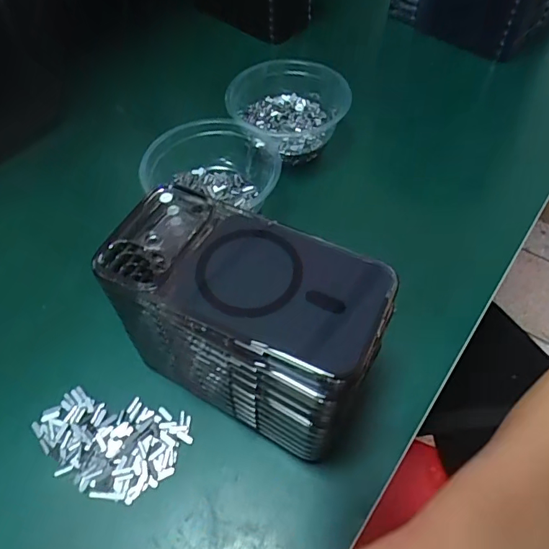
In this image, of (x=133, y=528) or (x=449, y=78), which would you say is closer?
(x=133, y=528)

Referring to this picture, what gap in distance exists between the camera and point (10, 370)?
1.159 feet

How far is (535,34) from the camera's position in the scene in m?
0.594

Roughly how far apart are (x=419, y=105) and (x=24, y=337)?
0.531m

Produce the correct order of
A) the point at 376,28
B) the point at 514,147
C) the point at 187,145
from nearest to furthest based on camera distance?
the point at 187,145, the point at 376,28, the point at 514,147

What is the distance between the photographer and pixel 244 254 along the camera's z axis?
0.252 m

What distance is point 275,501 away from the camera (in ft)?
0.968

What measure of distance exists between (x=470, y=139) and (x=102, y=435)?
0.690 metres

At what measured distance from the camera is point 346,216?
98.0 centimetres

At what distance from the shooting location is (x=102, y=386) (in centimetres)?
33.5

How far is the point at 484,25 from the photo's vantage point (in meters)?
0.641

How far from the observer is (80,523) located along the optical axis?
0.289 meters

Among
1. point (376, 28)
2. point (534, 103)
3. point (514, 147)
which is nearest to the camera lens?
point (376, 28)

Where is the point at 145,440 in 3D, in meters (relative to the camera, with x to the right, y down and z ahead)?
(-0.084, 0.108, 0.312)

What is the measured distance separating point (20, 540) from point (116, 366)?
0.114 metres

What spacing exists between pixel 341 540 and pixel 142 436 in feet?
0.455

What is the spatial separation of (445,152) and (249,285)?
0.645 m

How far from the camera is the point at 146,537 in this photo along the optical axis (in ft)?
0.933

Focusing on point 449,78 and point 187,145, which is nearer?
point 187,145

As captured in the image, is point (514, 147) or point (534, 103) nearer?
point (534, 103)

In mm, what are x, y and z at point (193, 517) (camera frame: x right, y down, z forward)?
(-49, 146, 290)

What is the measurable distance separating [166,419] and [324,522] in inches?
4.71

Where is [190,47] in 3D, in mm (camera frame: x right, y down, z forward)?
(-130, -351, 739)
